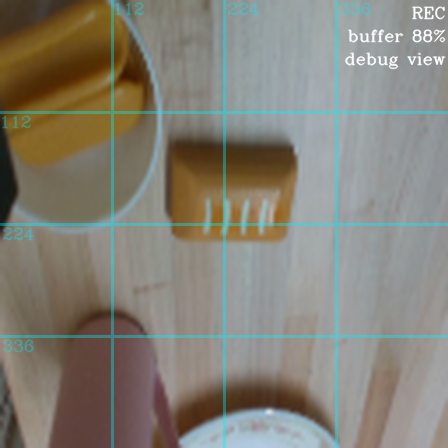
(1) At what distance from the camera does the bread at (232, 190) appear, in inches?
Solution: 12.2
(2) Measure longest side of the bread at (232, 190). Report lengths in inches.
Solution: 3.5
